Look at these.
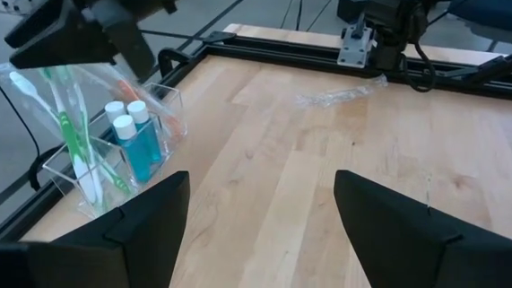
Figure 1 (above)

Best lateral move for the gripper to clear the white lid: right.
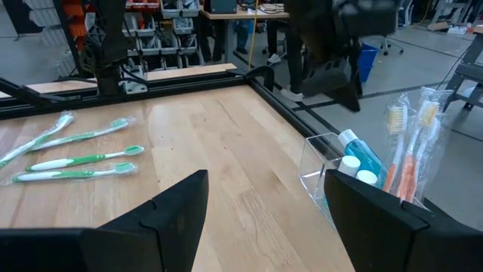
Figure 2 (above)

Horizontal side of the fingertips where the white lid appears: right
